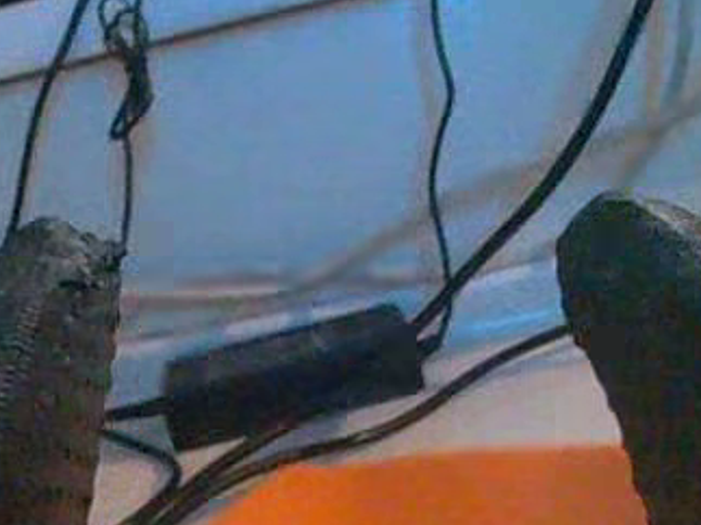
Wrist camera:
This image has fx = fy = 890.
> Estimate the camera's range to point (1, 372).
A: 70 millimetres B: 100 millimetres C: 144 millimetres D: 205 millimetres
A
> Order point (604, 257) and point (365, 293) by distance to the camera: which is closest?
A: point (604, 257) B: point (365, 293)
A
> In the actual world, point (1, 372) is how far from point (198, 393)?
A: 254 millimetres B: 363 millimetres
B
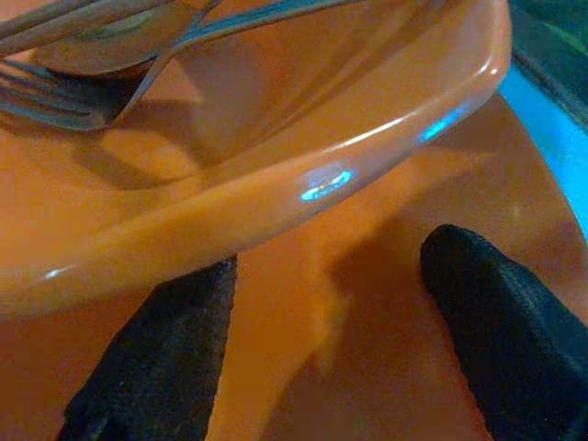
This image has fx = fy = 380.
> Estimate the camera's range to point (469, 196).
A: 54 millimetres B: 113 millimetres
B
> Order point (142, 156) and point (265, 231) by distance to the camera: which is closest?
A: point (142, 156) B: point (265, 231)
B
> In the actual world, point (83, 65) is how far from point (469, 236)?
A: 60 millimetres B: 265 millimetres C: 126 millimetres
C
